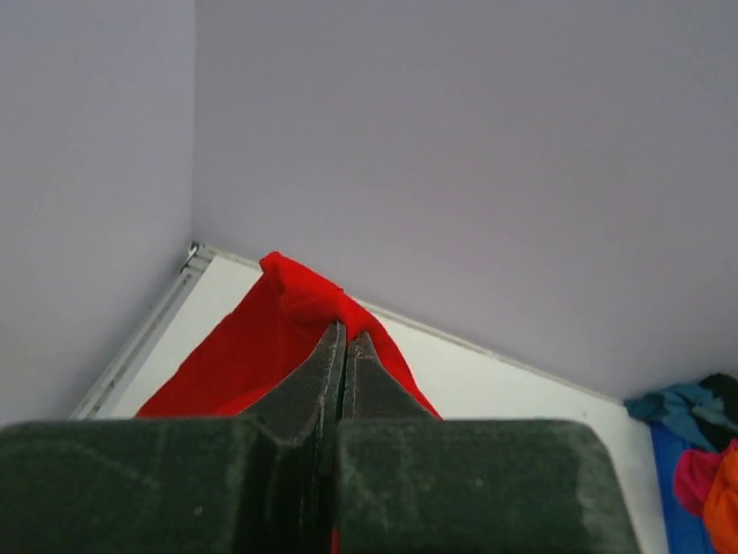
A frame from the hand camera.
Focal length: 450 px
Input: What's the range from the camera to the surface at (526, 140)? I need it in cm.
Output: The surface at (526, 140) sits about 59.1 cm away.
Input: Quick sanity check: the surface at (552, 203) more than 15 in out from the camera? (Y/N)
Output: Y
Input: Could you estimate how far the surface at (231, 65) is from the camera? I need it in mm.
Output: Roughly 603 mm.
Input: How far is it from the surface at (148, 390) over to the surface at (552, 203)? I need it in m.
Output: About 0.641 m.
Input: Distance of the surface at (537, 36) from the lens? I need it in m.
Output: The camera is 0.506 m from the surface at (537, 36).
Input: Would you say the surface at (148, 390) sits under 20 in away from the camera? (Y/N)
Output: N
